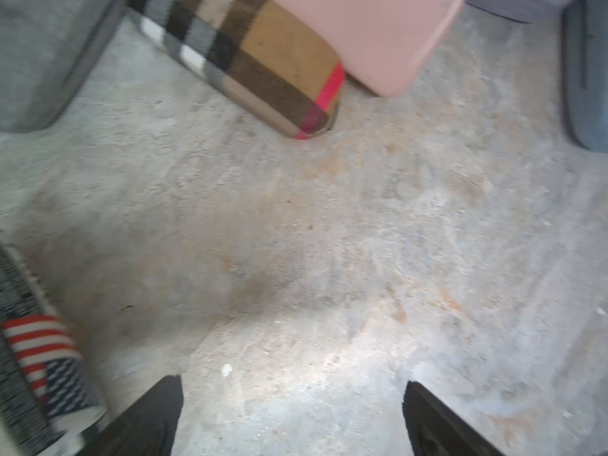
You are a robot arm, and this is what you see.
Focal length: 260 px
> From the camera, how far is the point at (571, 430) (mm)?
204mm
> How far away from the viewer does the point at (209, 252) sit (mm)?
185mm
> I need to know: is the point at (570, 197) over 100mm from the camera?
yes
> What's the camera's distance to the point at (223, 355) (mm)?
180mm
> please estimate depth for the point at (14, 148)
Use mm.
177mm
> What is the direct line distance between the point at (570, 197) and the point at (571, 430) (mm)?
175mm
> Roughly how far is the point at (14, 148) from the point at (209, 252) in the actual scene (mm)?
156mm
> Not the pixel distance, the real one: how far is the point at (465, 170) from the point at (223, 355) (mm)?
232mm
